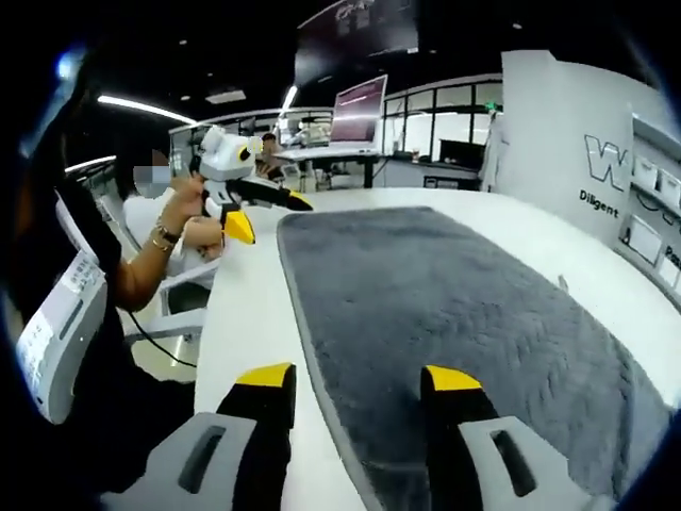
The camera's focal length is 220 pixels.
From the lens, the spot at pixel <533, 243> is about 37.5cm away.
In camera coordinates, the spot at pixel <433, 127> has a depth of 376.2cm.
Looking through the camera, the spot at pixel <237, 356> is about 14.8cm away.
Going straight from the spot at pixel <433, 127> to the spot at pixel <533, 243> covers 455.1cm.
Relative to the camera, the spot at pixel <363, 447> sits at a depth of 9.4cm.
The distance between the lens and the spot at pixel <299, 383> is 13.4cm.
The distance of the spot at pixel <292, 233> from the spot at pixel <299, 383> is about 25.3cm.
